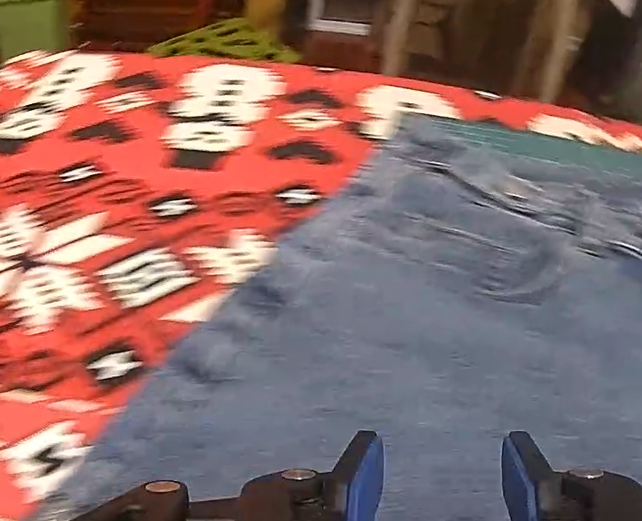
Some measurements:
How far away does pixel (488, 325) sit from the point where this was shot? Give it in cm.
26.4 centimetres
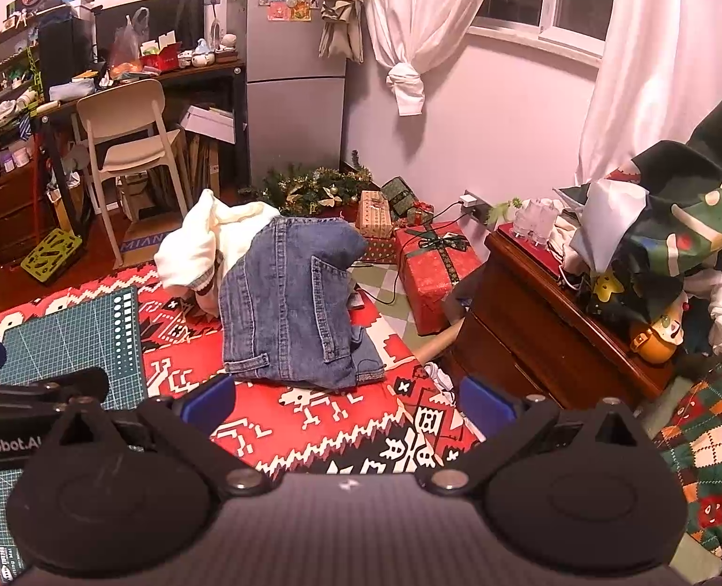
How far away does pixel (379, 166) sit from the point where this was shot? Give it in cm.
169.5 centimetres
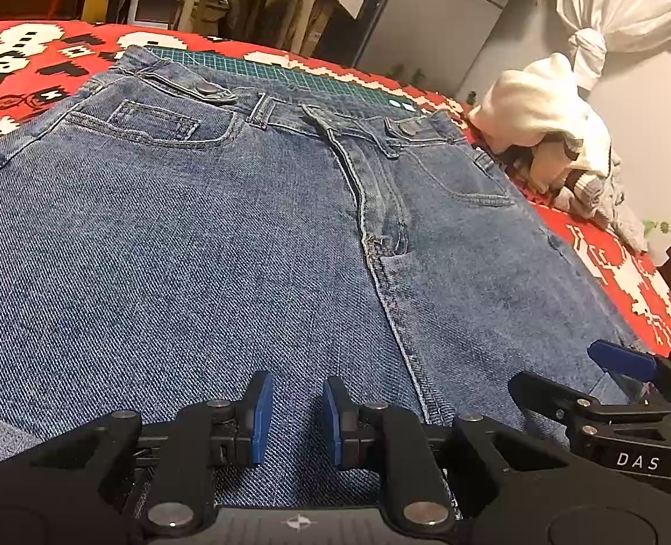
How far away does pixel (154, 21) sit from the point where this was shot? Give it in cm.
151.4 centimetres
